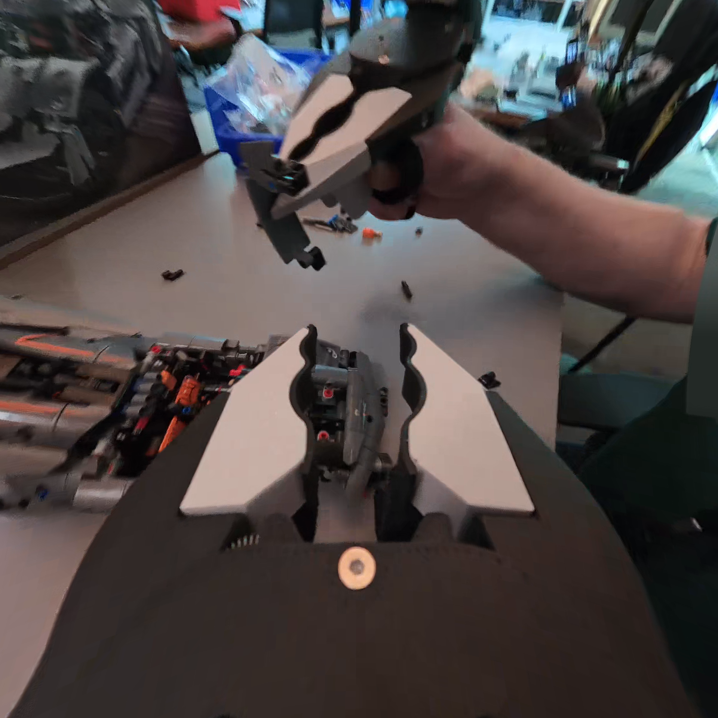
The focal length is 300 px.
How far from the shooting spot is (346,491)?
17.7cm

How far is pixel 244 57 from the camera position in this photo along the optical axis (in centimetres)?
45.5

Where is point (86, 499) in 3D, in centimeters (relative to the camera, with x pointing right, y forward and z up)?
(-14.6, 16.1, -7.5)

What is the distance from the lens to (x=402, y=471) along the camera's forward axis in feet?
0.249

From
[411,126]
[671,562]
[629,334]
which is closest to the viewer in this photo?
[411,126]

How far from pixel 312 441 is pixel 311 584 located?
1.29 inches

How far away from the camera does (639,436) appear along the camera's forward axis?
0.898 ft

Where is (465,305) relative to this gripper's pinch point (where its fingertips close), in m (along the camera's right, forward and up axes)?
(0.115, 0.174, 0.042)

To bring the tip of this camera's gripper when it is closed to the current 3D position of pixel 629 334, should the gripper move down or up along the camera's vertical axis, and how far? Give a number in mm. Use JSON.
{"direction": "up", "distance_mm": 98}

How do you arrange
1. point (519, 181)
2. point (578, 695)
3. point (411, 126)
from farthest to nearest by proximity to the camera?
point (519, 181) → point (411, 126) → point (578, 695)

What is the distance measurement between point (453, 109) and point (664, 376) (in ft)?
5.447

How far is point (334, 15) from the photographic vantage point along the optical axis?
240.2 cm

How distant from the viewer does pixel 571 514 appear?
0.060 meters

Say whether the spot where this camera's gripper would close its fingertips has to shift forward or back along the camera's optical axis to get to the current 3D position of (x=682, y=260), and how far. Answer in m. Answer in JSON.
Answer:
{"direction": "forward", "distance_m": 0.136}

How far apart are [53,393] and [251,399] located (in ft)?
0.541

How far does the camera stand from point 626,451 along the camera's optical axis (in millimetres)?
278

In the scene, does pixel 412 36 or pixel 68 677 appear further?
pixel 412 36

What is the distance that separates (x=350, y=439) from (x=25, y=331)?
8.35 inches

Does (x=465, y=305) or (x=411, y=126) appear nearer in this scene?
(x=411, y=126)

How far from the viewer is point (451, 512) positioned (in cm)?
6.4

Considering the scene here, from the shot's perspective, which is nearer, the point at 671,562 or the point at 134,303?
the point at 671,562

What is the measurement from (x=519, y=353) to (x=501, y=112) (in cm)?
145.0

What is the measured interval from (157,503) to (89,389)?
0.535ft

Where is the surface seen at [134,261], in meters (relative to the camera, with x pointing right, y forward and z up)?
(-0.260, 0.349, 0.113)

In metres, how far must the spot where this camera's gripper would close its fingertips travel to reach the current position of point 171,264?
0.307

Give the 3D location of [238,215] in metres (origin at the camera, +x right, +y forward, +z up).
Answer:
(-0.167, 0.416, 0.199)

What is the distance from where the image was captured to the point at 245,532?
6.4cm
